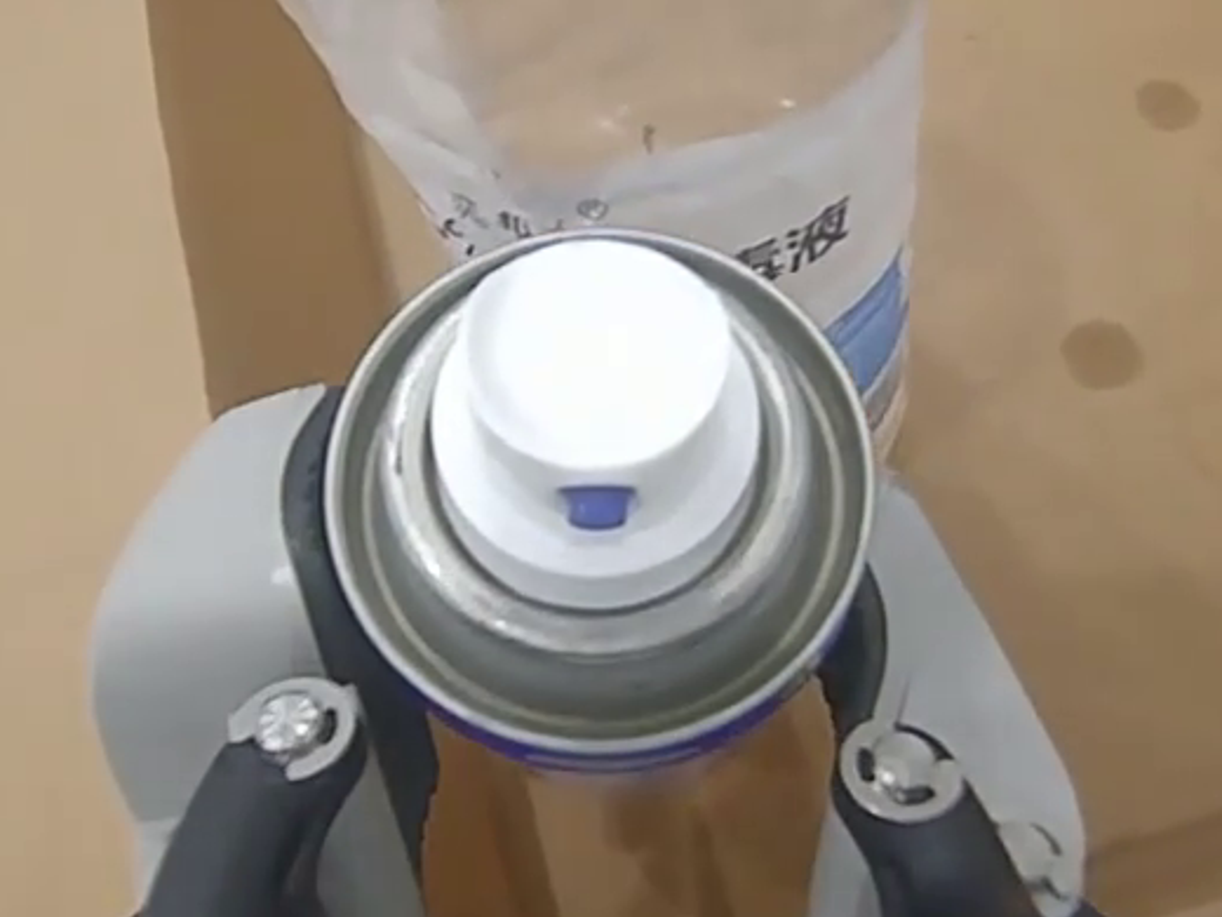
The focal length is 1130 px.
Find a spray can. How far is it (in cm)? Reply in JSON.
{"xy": [600, 471], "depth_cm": 8.7}
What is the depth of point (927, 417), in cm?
20.5
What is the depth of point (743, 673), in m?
0.100
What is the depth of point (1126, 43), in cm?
22.2
